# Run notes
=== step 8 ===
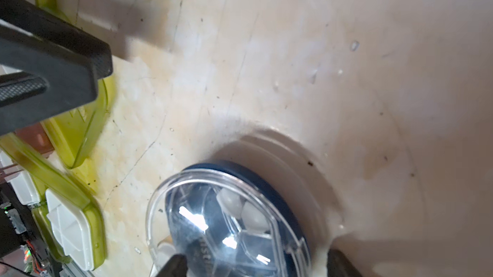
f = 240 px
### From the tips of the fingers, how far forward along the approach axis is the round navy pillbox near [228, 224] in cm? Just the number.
1.8

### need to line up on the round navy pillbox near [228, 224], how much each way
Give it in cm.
left: 1.2; up: 0.7

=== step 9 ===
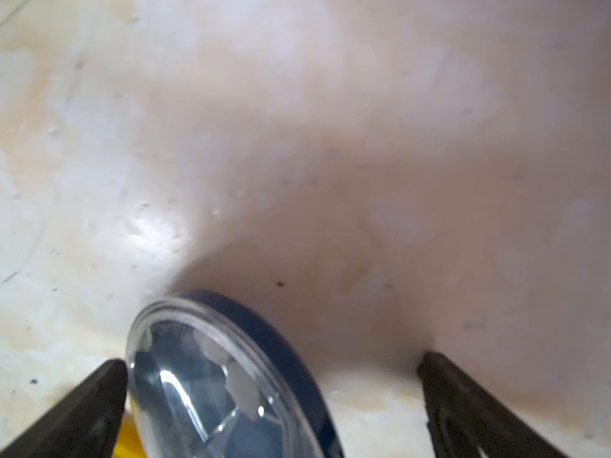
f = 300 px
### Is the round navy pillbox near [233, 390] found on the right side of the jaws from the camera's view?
No.

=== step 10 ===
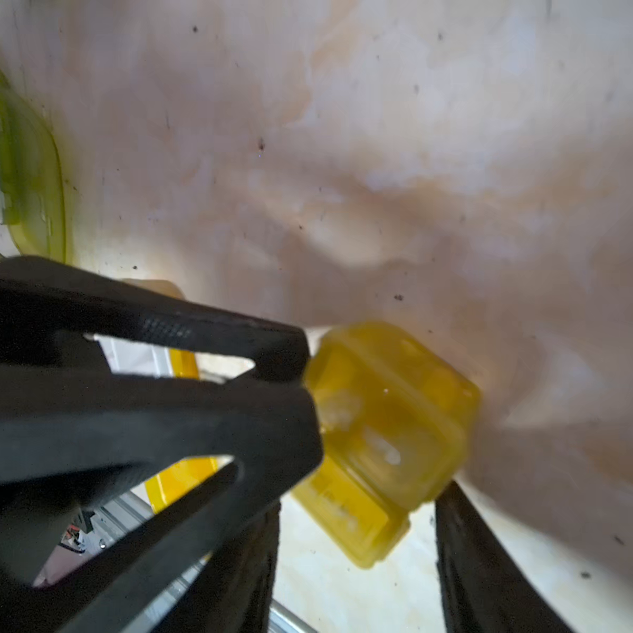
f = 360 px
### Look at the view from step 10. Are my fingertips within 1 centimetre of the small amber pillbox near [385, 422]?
No.

